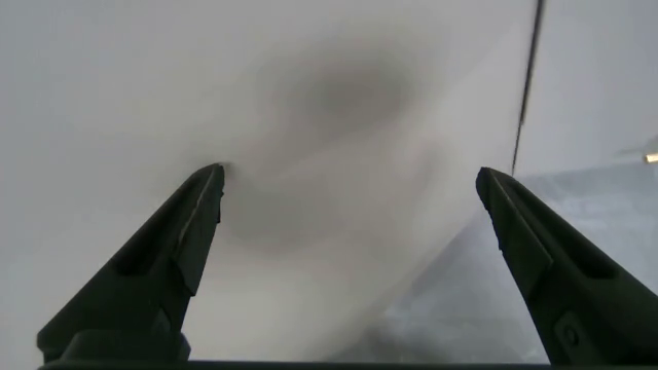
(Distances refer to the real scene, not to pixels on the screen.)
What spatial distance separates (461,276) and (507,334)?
0.385 ft

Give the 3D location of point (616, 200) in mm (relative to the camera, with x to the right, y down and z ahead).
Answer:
(478, 27, 556)

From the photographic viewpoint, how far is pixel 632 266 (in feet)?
1.720

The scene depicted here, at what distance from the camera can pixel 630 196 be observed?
21.62 inches

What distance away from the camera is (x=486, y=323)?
598 millimetres

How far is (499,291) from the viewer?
0.602 m

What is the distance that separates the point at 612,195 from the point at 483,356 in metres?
0.348

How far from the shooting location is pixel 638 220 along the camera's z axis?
53.6 centimetres

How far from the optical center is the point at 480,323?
60.4 centimetres

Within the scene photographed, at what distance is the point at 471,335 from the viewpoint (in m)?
0.605

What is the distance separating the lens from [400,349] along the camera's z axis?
655mm

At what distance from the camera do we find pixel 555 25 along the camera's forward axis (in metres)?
0.226

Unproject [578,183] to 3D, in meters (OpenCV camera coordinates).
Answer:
(0.437, -0.002, 0.586)

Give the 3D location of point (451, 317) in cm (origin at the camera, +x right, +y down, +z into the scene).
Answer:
(23.2, 24.8, 62.8)
